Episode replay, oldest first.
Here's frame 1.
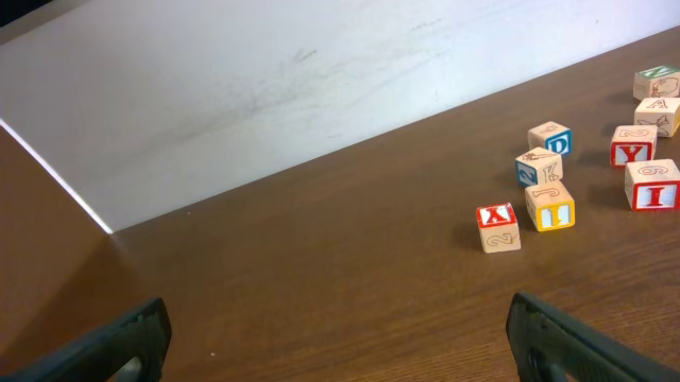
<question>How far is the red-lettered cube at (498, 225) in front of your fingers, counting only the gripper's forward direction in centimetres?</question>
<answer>Still 18.1 centimeters.</answer>
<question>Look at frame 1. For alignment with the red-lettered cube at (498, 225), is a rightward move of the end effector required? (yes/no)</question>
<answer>Yes</answer>
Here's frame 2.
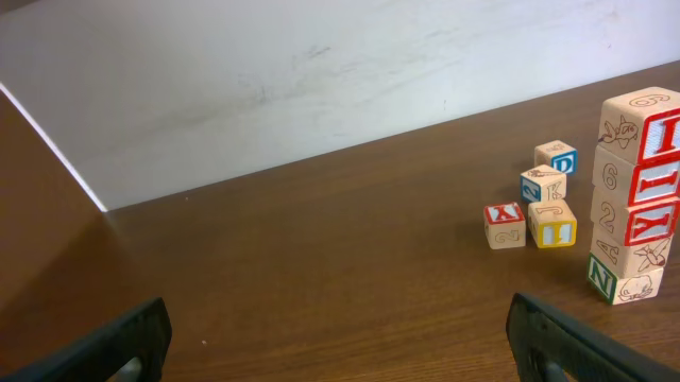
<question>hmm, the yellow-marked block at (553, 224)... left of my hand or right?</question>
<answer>Right for the yellow-marked block at (553, 224).</answer>
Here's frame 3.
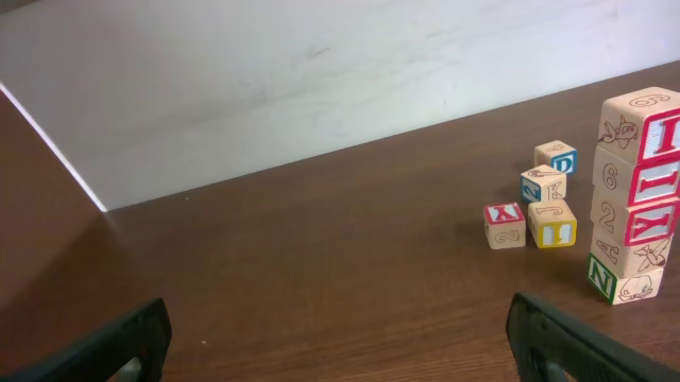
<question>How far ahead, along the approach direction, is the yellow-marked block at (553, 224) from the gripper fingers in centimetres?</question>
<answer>18.3 centimeters along the approach axis.</answer>
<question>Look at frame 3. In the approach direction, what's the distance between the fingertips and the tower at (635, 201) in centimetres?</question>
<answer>10.7 centimeters or so.</answer>
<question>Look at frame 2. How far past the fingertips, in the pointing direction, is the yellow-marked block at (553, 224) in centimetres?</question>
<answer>It's 18.3 centimeters.</answer>
